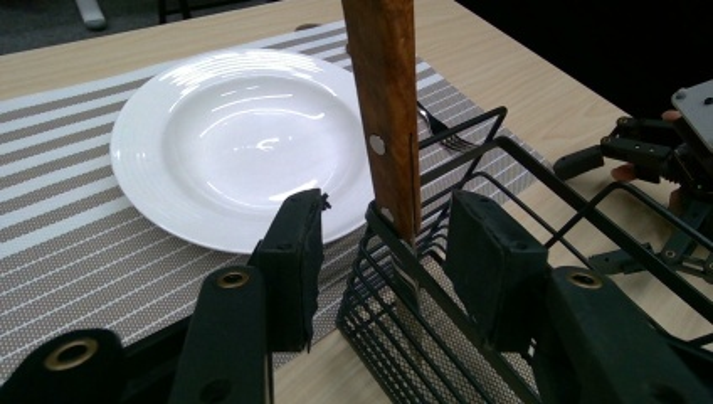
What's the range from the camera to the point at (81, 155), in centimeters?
27.5 centimeters.
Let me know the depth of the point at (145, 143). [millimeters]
The depth is 253 millimeters.
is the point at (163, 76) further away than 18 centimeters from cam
yes
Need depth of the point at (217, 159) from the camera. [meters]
0.282 meters or so.
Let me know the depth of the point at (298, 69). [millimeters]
The camera is 325 millimeters from the point at (298, 69).
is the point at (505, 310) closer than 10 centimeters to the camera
yes
